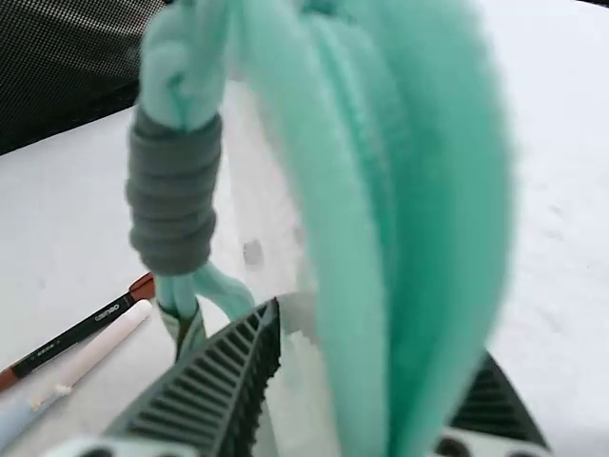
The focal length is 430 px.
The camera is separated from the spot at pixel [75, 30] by 52.1 centimeters.
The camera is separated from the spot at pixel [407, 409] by 8.7 centimeters.
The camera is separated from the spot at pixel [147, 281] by 27.6 centimeters.
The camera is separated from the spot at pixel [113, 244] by 33.6 centimeters.
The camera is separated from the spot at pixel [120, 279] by 31.0 centimeters.
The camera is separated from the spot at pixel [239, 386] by 9.4 centimeters.
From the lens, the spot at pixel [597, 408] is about 21.4 centimeters away.
